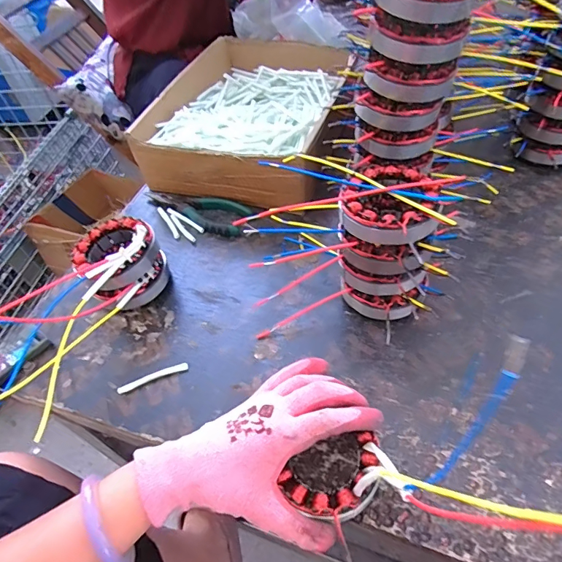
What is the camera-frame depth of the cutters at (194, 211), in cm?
56.4
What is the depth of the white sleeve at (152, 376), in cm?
41.1
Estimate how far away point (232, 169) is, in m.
0.585
